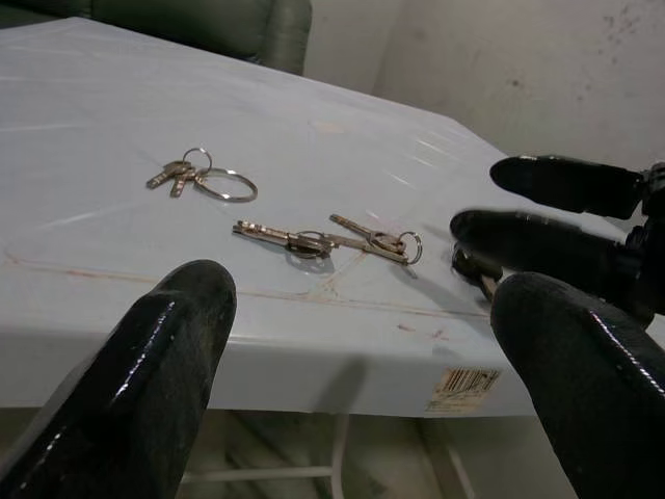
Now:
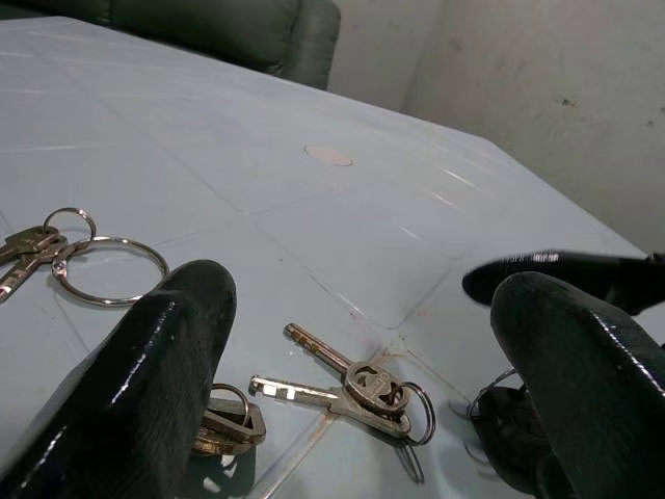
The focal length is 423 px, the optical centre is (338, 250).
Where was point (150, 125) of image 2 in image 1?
[196, 105]
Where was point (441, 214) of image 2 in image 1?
[415, 166]
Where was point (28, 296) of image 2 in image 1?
[191, 193]
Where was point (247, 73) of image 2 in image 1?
[243, 64]
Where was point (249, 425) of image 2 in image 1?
[328, 246]
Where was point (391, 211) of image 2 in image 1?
[380, 163]
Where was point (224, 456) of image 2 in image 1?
[317, 259]
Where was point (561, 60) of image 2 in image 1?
[509, 47]
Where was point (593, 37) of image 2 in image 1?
[535, 27]
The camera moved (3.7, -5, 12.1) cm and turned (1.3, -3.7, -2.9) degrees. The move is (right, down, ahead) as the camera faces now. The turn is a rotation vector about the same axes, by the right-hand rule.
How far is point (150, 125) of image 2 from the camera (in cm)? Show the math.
Match in image 1: (196, 105)
Lens distortion: small
With the camera's turn undone = (196, 105) rotated by (-1.3, 3.7, 2.9) degrees = (234, 112)
Shift in x = 234 - 150 = 84 px
Pixels from centre = 234 - 338 = -104 px
Depth = (focal length * move right - pixels from centre * move ahead) / shift = (423 * 3.7 - (-104) * 12.1) / 84 = (1565.1 - (-1258.4)) / 84 = 2823.5 / 84 = 33.6 cm
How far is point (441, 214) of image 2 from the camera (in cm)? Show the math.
Match in image 1: (415, 166)
Lens distortion: small
With the camera's turn undone = (415, 166) rotated by (-1.3, 3.7, 2.9) degrees = (447, 180)
Shift in y = 180 - 214 = -34 px
Pixels from centre = 180 - 250 = -70 px
Depth = (focal length * move down - pixels from centre * move ahead) / shift = (423 * (-5) - (-70) * 12.1) / (-34) = (-2115 - (-847)) / (-34) = -1268 / (-34) = 37.3 cm
